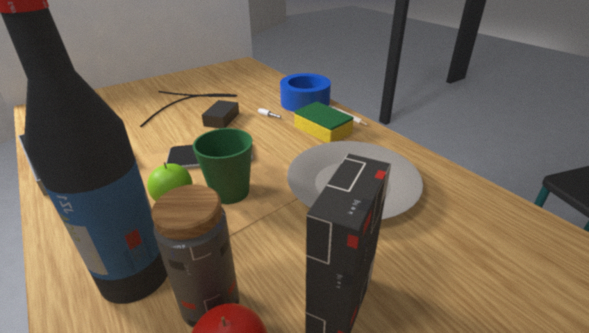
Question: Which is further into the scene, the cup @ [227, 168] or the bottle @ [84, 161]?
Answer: the cup

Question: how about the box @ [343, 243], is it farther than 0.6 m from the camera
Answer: nope

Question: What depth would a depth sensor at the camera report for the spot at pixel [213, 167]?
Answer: 0.456 m

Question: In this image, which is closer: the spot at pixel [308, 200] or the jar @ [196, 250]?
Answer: the jar @ [196, 250]

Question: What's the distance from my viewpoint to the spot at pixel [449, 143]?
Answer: 2.291 m

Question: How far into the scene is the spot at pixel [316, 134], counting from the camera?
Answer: 0.653 m

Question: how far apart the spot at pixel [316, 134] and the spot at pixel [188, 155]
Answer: 0.231 m

